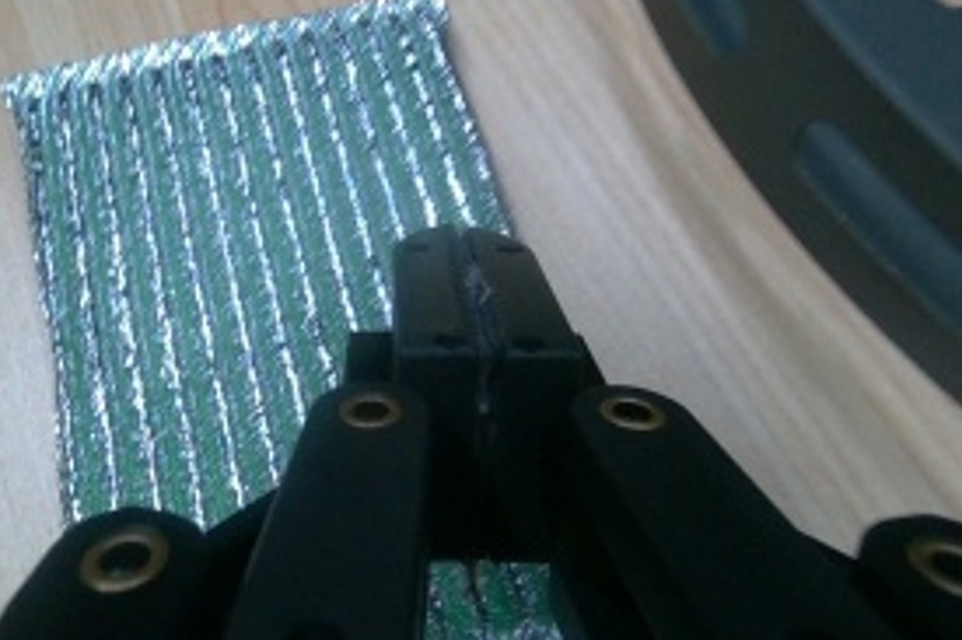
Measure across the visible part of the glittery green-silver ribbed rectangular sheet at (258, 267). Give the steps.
True span ≈ 9.2 cm
Edges: (47, 311), (506, 217)
Span in the image = √((506 − 47)² + (311 − 217)²) = 469 px
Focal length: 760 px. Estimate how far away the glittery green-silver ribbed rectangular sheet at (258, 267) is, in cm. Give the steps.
Depth = focal length × true span / span in the image = 760 × 9.2 / 469 = 14.9 cm
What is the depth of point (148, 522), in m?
0.06
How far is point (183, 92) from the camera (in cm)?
16.7
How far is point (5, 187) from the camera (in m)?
0.16
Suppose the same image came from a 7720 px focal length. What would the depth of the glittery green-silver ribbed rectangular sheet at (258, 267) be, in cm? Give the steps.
Depth = focal length × true span / span in the image = 7720 × 9.2 / 469 = 151.4 cm
